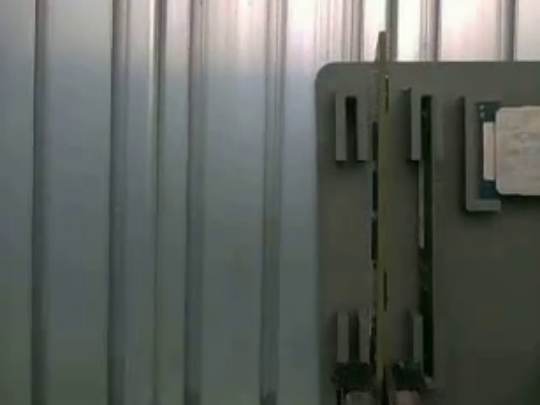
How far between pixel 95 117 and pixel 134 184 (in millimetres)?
40

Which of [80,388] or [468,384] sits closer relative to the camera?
[468,384]

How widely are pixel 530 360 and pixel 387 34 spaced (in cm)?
18.2

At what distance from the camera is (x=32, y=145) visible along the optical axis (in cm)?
36.6

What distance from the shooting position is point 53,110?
1.194ft

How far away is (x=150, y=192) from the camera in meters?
0.363

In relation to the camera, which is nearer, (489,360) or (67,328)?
(489,360)

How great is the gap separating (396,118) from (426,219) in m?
0.053

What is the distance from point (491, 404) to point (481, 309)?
0.160 feet

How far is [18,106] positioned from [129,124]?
0.058 m

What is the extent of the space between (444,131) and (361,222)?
0.204 feet

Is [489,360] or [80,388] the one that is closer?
[489,360]

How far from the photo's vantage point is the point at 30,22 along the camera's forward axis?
0.362 meters

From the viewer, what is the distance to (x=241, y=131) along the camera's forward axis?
35.7 cm

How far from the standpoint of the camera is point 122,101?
1.193 ft

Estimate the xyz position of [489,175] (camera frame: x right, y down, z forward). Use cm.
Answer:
(10.8, -1.3, 33.2)

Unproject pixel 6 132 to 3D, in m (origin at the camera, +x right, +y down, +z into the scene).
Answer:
(-0.135, -0.036, 0.367)

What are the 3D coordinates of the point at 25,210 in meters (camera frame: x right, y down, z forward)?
(-0.125, 0.004, 0.368)

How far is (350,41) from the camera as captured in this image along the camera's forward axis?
1.154 feet

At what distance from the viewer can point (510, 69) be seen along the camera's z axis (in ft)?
1.115

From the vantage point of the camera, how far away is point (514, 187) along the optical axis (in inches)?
12.98
